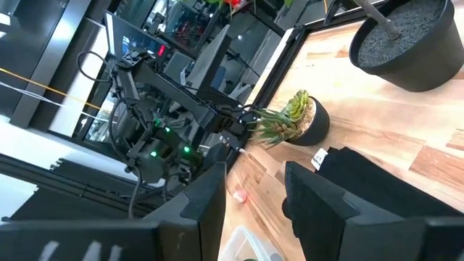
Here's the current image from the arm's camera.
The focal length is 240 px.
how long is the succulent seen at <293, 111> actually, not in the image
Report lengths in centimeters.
5.6 centimeters.

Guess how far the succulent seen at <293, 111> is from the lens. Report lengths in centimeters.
45.9 centimeters.

